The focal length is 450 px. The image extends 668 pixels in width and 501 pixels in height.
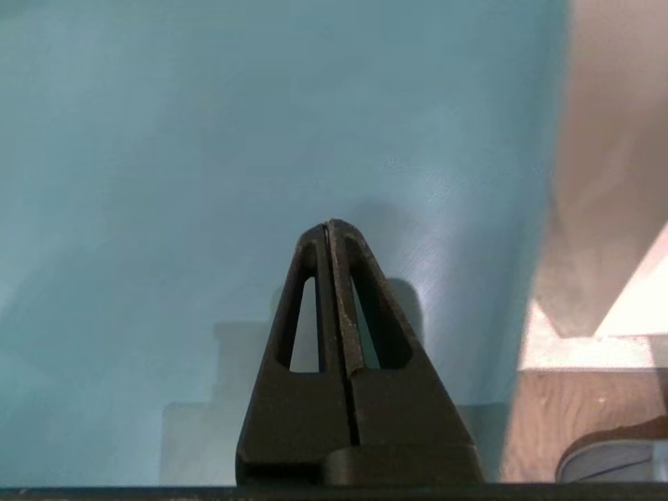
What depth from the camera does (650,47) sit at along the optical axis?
1.561 ft

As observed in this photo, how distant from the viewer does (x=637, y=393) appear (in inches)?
26.76

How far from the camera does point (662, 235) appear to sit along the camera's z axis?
0.488 m

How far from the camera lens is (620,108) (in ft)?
1.777

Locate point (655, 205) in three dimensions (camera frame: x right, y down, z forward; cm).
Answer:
(33.5, -4.7, 49.6)

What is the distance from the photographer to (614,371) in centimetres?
70.2

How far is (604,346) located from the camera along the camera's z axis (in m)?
0.725

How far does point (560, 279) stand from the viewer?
2.577 ft

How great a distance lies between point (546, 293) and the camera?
779 millimetres

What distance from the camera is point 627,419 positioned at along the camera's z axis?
66.5 cm

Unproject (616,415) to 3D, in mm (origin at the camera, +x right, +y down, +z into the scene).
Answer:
(402, 236, 669)

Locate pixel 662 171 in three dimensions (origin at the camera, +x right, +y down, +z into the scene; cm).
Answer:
(32.9, -8.0, 47.8)
